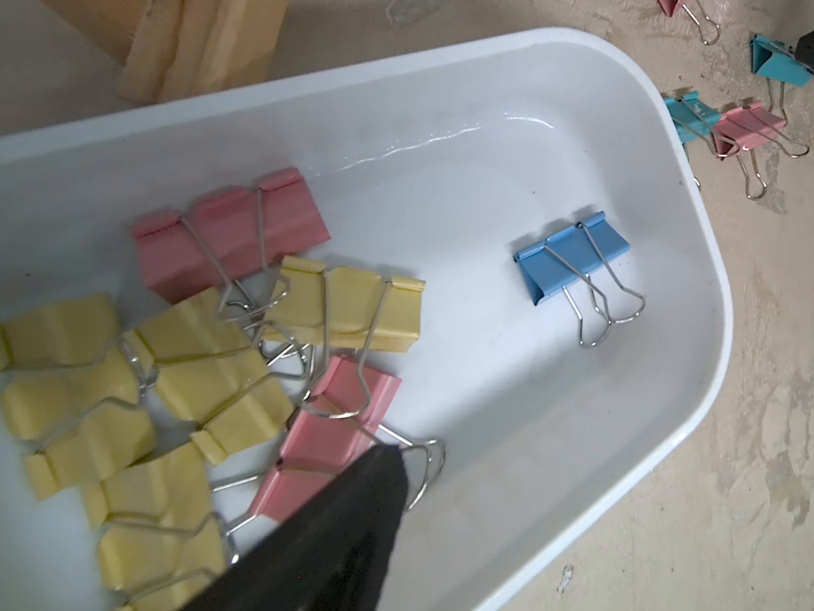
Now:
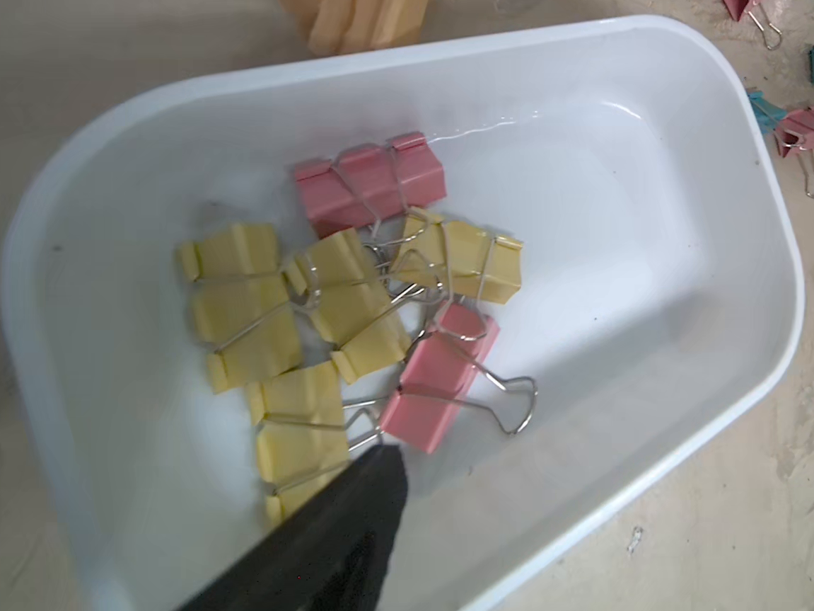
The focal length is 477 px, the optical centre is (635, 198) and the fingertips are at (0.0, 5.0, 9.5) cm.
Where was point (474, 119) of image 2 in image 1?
[363, 146]
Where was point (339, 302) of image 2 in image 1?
[195, 378]
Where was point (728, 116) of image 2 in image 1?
[650, 134]
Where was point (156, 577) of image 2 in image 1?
out of view
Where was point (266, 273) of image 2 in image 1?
[89, 361]
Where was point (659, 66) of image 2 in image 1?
[574, 81]
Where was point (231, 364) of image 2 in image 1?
[59, 464]
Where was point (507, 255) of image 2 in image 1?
[406, 299]
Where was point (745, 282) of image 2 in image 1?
[673, 306]
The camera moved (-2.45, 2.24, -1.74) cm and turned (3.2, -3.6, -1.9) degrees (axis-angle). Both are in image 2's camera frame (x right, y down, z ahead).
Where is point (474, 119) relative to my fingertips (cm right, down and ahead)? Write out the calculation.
In image 1: (363, 146)
Lens distortion: small
Corrected for the turn = (363, 146) rotated by (-3.2, 3.6, 1.9) degrees = (404, 166)
Disparity in x = 404 - 474 = -70 px
Pixels from centre = 404 - 635 = -231 px
Depth = (focal length · move right - pixels from centre · move ahead) / disparity = (477 · (-2.45) - (-231) · (-1.74)) / (-70) = (-1168.65 - 401.94) / (-70) = -1570.59 / (-70) = 22.4 cm
Right of the camera ≈ -7.5 cm
Down from the camera ≈ -3.5 cm
From the fingertips = (right, down, depth) - fingertips = (-7.5, -3.5, 22.4) - (0.0, 5.0, 9.5) = (-7.5, -8.5, 12.9) cm
Between the fingers? no
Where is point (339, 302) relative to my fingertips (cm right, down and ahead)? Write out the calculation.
In image 1: (195, 378)
Lens distortion: small
Corrected for the turn = (195, 378) rotated by (-3.2, 3.6, 1.9) degrees = (233, 384)
Disparity in x = 233 - 339 = -106 px
Pixels from centre = 233 - 635 = -402 px
Depth = (focal length · move right - pixels from centre · move ahead) / disparity = (477 · (-2.45) - (-402) · (-1.74)) / (-106) = (-1168.65 - 699.48) / (-106) = -1868.13 / (-106) = 17.6 cm
Right of the camera ≈ -10.9 cm
Down from the camera ≈ 3.6 cm
From the fingertips = (right, down, depth) - fingertips = (-10.9, 3.6, 17.6) - (0.0, 5.0, 9.5) = (-10.9, -1.4, 8.1) cm
Between the fingers? no
